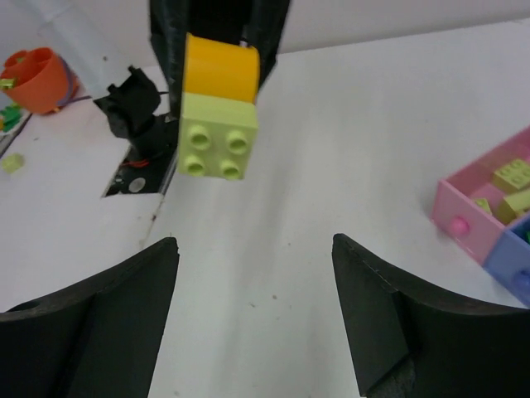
Question: Could you tell me whether the pale yellow-green lego at (x=218, y=132) would fit into a gap 2 centimetres wide? Reply YES or NO.
Answer: NO

Question: Estimate the camera's range to the pale yellow-green lego at (x=218, y=132).
Answer: ~13.8 centimetres

